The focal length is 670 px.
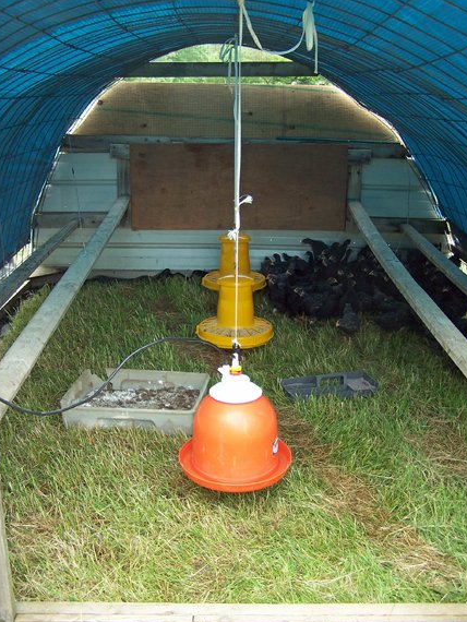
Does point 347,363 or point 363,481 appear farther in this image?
point 347,363

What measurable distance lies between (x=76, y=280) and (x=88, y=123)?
9.42 feet

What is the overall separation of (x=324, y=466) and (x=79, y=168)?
12.1ft

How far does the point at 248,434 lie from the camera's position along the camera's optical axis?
2111 mm

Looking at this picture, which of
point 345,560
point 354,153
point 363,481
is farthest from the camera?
point 354,153

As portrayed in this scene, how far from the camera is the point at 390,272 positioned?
140 inches

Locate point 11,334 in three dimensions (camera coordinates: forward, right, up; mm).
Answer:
(4205, -1400, -148)

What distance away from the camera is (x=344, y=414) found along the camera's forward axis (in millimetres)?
3024

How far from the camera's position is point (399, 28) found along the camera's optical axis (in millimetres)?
2380

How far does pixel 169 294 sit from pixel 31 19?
2.81 meters

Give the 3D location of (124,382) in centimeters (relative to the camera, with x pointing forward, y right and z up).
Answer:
(339, -55, -36)

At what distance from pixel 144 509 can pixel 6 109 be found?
7.73 ft

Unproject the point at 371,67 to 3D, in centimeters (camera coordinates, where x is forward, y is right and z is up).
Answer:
(320, 67, 118)

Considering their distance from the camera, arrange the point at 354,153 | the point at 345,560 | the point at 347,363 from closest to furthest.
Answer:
the point at 345,560 < the point at 347,363 < the point at 354,153

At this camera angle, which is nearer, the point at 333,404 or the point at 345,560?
the point at 345,560

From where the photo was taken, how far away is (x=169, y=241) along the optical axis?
5.51 metres

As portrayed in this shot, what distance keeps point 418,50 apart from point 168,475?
1.88 meters

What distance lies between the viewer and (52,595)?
1989 mm

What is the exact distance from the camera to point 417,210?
18.1 ft

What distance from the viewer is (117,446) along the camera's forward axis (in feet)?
9.02

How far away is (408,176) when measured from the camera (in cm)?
545

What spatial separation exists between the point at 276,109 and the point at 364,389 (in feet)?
9.87

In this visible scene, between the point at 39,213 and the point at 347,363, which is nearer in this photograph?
the point at 347,363
